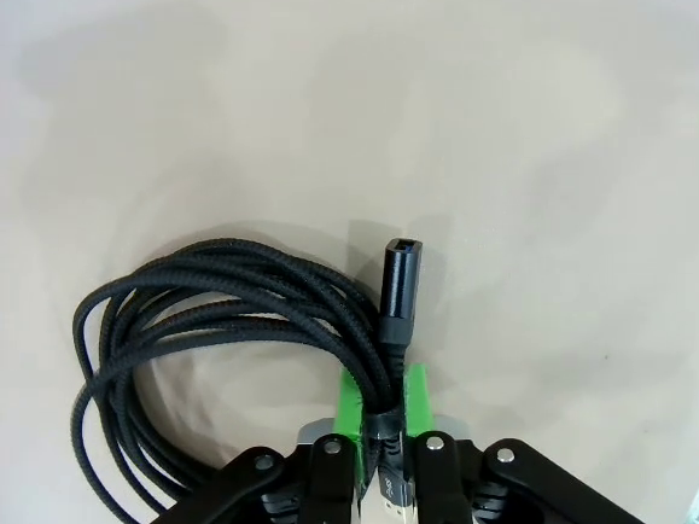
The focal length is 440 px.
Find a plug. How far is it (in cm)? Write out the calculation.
Pixel: (398, 274)
Edge pixels: (393, 358), (404, 239)
Size in pixels = √((404 - 393)² + (358 - 239)²) = 120 px
Physical size ≈ 3.8 cm
Distance from the camera = focal length · physical size / size in pixels = 440 · 3.8 / 120 = 13.9 cm
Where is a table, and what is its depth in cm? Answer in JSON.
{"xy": [578, 164], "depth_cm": 14.8}
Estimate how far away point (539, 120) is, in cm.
14.1
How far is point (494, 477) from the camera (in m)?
0.094
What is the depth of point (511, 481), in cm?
9.1
